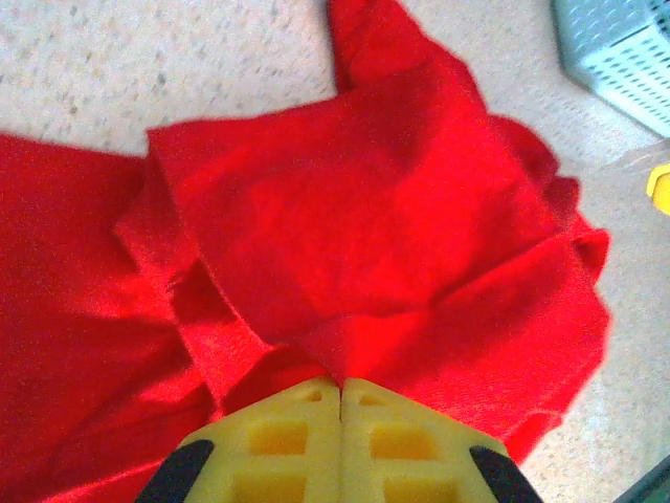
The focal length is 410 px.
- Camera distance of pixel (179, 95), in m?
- The camera is 0.191 metres from pixel (179, 95).
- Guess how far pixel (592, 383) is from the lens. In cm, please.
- It's roughly 34.2 centimetres from the lens.
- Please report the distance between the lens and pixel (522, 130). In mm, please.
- About 248 millimetres from the camera.
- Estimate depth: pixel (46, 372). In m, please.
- That's 0.141 metres.
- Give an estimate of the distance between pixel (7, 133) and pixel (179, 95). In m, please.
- Somewhere around 0.070 metres.
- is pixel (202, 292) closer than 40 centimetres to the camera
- yes
